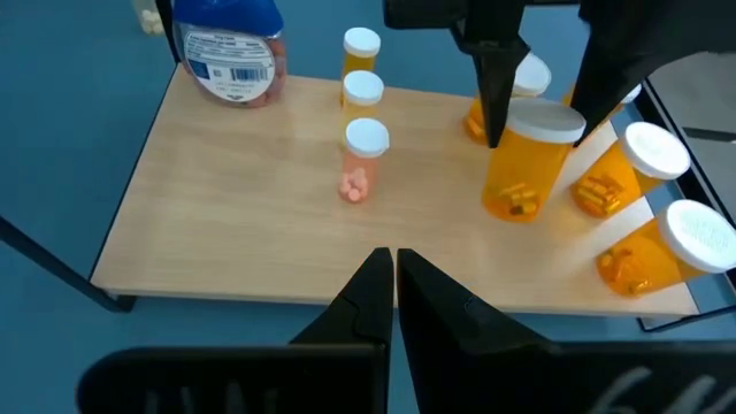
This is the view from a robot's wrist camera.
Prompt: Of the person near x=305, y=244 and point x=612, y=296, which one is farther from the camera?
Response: not visible

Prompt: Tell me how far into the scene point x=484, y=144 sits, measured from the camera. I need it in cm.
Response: 31.8

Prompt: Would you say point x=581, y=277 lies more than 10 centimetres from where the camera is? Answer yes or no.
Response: yes

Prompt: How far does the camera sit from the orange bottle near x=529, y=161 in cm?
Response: 20.9

